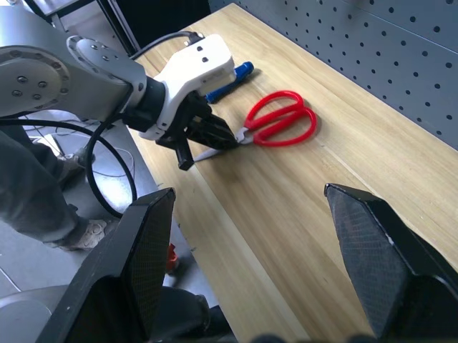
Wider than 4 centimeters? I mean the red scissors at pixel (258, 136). yes
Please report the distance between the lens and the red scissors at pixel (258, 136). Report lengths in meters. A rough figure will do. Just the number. 0.35
